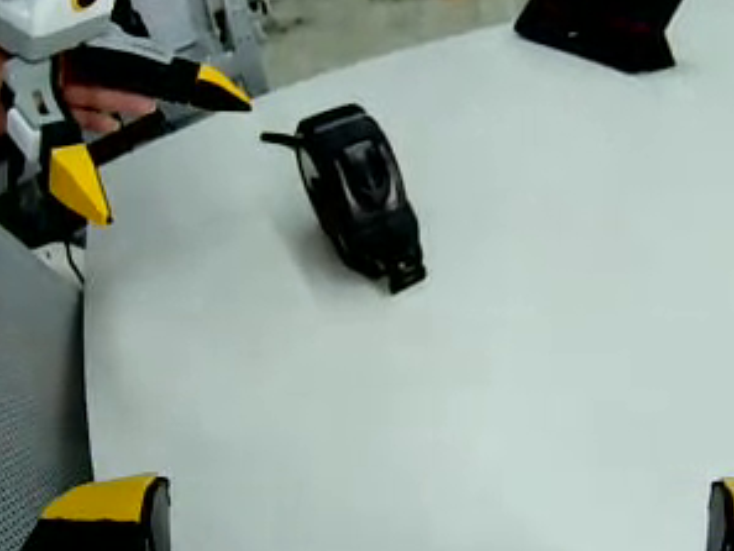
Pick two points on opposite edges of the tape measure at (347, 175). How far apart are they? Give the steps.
Physical size ~ 11.2 cm
Edges: (310, 118), (418, 281)
Size in the image = sqrt((418 - 310)**2 + (281 - 118)**2) = 196 px
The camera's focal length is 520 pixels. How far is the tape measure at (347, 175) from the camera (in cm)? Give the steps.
Depth = focal length * physical size / size in the image = 520 * 11.2 / 196 = 29.7 cm
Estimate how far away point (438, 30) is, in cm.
303.3
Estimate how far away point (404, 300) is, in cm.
28.1
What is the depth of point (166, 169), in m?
0.47
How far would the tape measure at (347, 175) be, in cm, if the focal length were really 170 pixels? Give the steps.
Depth = focal length * physical size / size in the image = 170 * 11.2 / 196 = 9.7 cm
